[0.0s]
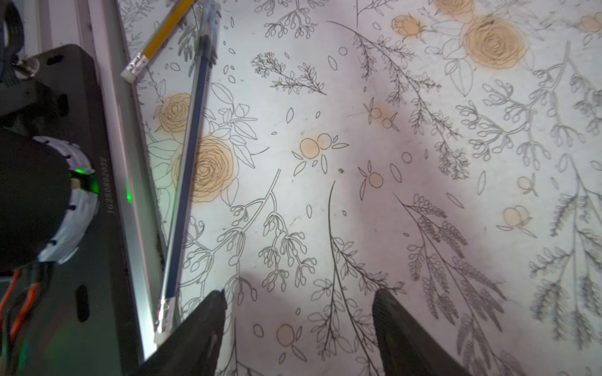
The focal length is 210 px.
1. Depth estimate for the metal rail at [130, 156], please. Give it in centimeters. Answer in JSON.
{"answer_cm": 13.1}
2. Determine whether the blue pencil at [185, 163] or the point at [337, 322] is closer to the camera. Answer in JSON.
{"answer": "point at [337, 322]"}
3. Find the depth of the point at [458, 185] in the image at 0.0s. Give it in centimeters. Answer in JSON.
{"answer_cm": 11.8}
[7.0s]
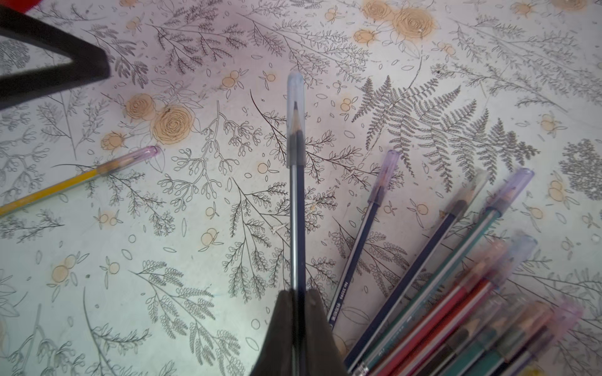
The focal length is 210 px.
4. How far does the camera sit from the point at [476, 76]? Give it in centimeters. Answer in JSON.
{"answer_cm": 20.5}
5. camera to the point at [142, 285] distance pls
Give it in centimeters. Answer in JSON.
{"answer_cm": 15.9}
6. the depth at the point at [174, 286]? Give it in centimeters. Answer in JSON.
{"answer_cm": 15.8}
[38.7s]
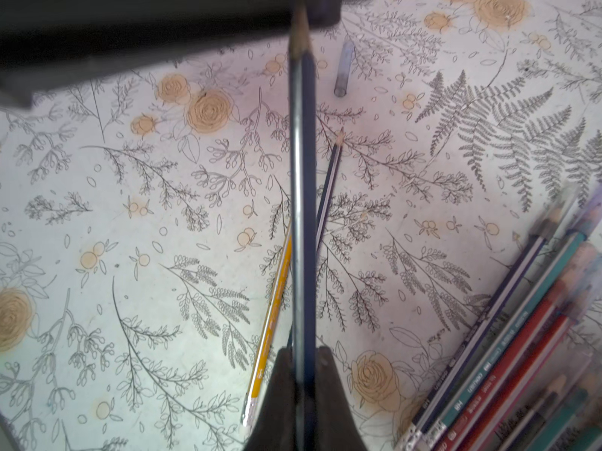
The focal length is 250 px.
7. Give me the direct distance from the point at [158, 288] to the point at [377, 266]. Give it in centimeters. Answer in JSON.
{"answer_cm": 15.2}
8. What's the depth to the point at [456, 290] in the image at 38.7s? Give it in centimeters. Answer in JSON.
{"answer_cm": 16.6}
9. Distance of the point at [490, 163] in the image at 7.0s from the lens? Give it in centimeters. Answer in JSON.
{"answer_cm": 18.0}
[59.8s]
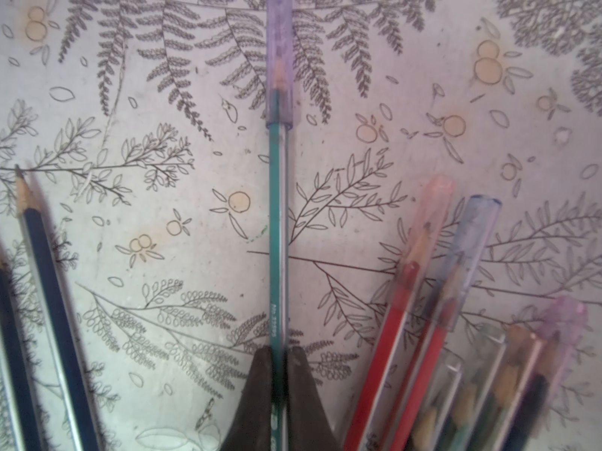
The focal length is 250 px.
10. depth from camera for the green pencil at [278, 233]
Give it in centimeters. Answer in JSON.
{"answer_cm": 9.6}
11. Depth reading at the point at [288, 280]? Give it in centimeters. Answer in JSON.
{"answer_cm": 9.9}
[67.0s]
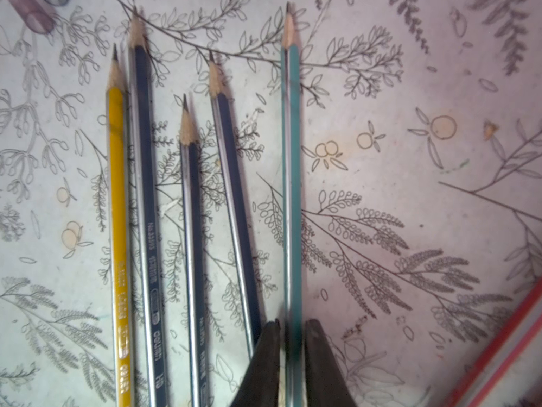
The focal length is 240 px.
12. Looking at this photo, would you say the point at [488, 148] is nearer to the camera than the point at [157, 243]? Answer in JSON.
{"answer": true}
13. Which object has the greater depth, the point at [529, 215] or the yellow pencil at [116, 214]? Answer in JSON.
{"answer": "yellow pencil at [116, 214]"}
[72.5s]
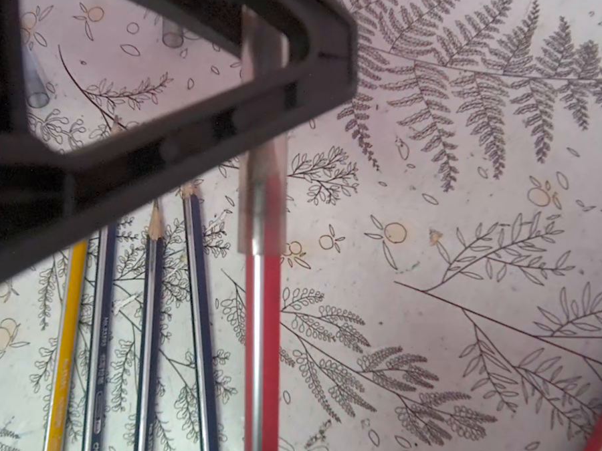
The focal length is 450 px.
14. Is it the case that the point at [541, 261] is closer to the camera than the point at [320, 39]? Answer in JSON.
{"answer": false}
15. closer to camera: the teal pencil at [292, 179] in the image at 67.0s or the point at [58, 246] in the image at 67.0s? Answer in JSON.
{"answer": "teal pencil at [292, 179] in the image at 67.0s"}
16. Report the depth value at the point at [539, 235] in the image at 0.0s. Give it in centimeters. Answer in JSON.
{"answer_cm": 11.0}
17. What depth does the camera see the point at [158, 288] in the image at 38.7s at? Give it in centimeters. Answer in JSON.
{"answer_cm": 17.9}
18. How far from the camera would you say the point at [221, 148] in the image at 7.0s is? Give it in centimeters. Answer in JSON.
{"answer_cm": 18.9}
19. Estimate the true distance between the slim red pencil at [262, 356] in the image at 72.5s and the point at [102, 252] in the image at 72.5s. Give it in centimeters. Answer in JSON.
{"answer_cm": 11.9}
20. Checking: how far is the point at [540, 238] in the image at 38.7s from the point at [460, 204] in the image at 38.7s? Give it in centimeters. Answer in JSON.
{"answer_cm": 5.0}
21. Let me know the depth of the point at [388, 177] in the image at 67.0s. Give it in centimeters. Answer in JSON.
{"answer_cm": 8.7}
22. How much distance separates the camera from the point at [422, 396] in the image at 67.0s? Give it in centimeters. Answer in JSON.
{"answer_cm": 8.7}
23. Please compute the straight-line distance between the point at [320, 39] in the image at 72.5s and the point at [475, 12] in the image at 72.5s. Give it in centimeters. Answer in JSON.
{"answer_cm": 15.0}
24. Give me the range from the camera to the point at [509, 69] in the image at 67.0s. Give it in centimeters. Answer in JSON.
{"answer_cm": 7.5}
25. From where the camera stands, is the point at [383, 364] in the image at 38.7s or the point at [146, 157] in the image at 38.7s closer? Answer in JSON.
{"answer": "point at [383, 364] in the image at 38.7s"}
